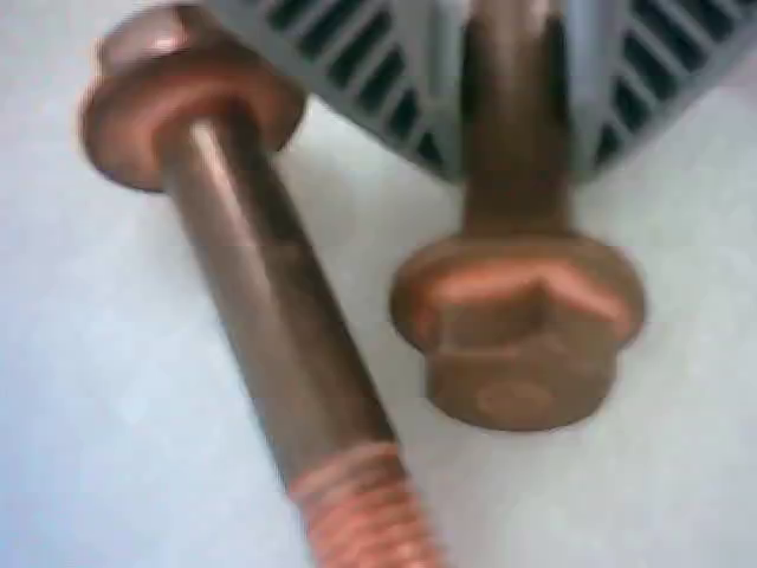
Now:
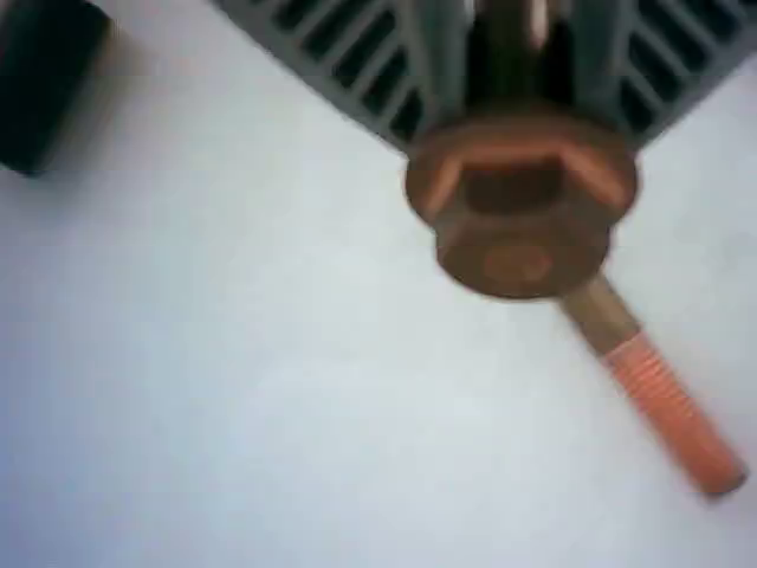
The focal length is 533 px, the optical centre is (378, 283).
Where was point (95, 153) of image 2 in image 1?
out of view
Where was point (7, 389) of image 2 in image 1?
out of view
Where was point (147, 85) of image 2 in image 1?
out of view
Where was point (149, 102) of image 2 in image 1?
out of view
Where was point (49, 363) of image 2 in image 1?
out of view
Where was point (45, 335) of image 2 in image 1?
out of view
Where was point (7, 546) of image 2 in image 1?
out of view
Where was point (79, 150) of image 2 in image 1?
out of view
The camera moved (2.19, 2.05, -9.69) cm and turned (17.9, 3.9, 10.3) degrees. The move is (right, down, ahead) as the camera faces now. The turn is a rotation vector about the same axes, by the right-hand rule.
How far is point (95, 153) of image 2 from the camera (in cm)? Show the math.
In image 1: out of view, so can't triangulate
Depth ≈ 21.6 cm
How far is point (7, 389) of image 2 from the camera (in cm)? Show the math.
In image 1: out of view, so can't triangulate
Depth ≈ 22.4 cm
